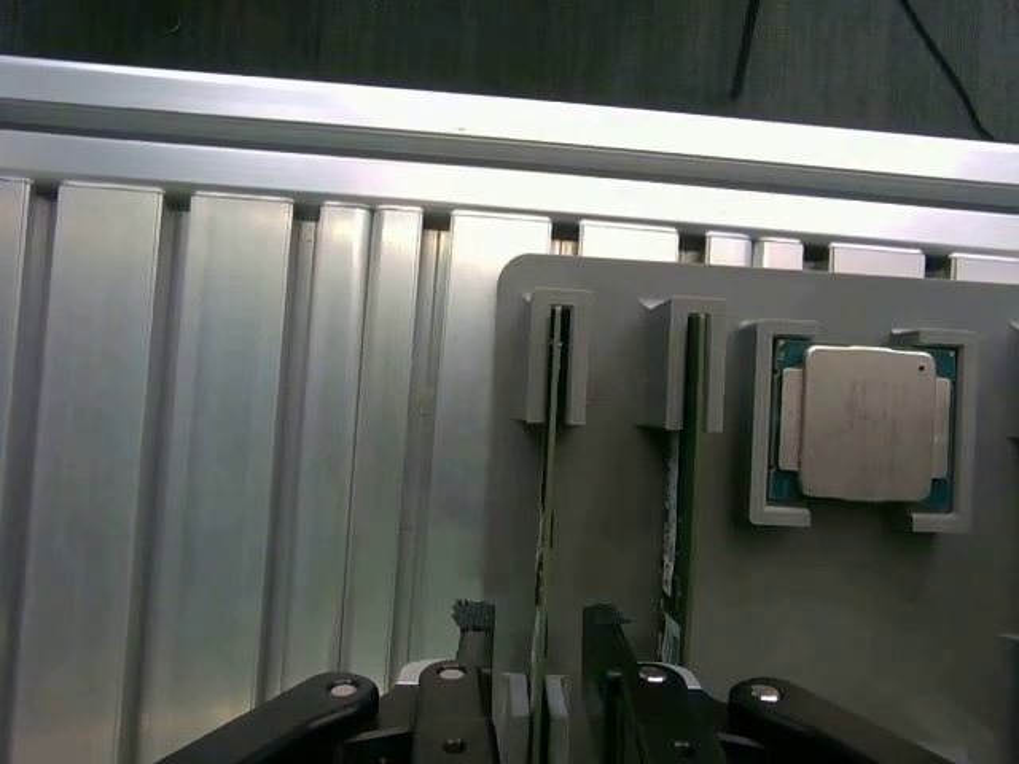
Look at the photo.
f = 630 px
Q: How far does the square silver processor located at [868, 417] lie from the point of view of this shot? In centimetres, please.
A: Roughly 17.3 cm.
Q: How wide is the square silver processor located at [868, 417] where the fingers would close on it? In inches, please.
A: My estimate is 1.5 in.
